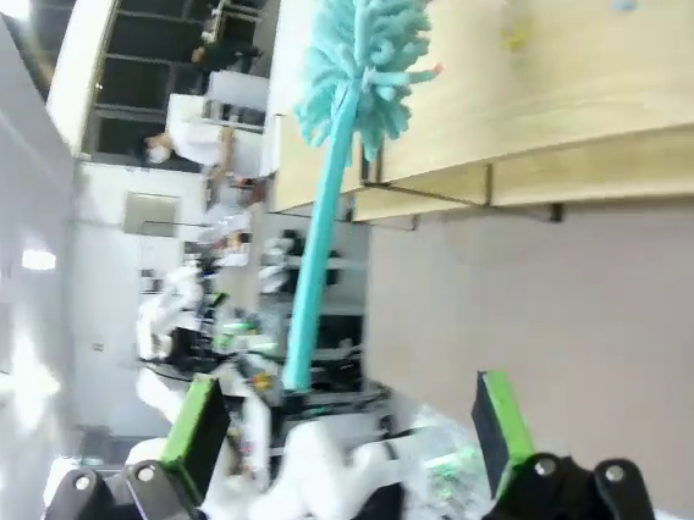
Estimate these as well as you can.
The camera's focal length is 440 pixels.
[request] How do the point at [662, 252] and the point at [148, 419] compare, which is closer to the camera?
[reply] The point at [662, 252] is nearer the lens.
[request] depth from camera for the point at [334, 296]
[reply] I'd estimate 3145 millimetres.
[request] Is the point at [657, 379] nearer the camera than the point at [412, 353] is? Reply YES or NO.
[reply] YES
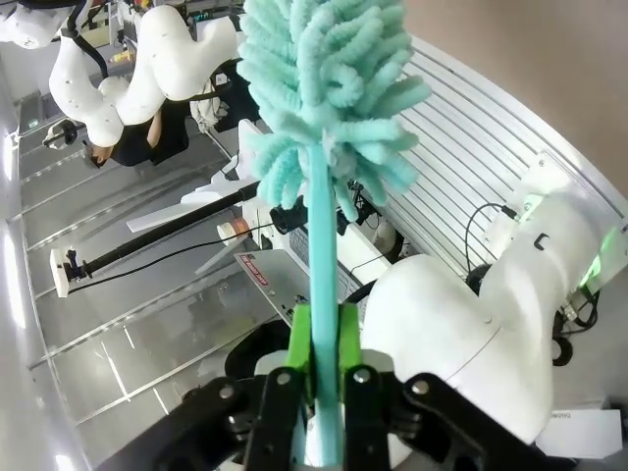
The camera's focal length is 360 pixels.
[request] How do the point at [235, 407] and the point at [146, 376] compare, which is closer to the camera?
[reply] The point at [235, 407] is nearer the lens.
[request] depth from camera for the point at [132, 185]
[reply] I'd estimate 3537 millimetres.
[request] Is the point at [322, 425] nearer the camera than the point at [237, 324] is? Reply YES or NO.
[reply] YES
